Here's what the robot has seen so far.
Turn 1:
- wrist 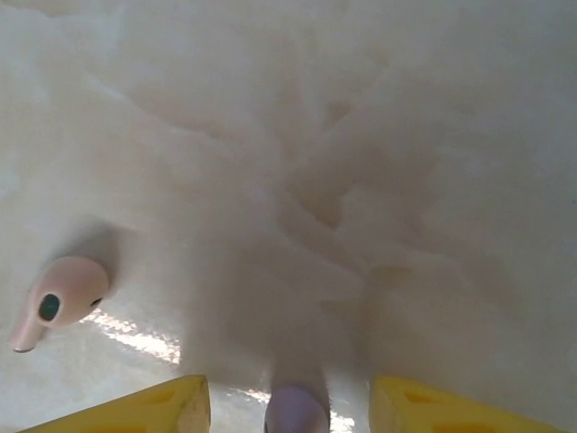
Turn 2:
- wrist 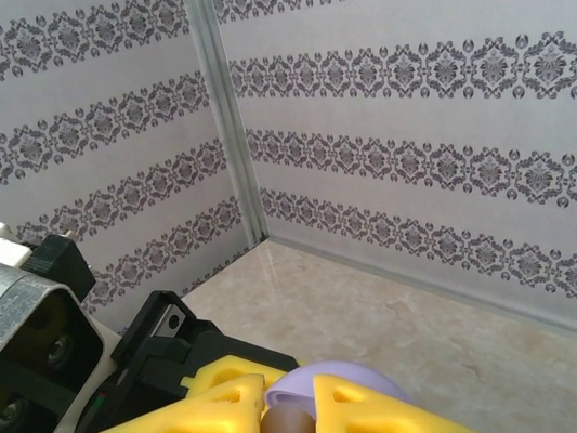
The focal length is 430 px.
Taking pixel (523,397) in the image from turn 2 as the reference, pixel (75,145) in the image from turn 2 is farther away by 7.9 in.
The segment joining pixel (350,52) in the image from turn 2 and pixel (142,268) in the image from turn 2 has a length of 21.2 in.
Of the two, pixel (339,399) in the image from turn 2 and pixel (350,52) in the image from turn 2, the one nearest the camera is pixel (339,399) in the image from turn 2.
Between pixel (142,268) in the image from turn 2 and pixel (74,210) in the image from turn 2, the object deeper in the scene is pixel (142,268) in the image from turn 2.
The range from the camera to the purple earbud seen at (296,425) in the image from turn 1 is 3.3 in.
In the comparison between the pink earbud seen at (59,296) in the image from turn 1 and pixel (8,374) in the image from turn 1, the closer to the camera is the pink earbud seen at (59,296) in the image from turn 1.
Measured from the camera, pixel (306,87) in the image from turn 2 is 28.8 in away.
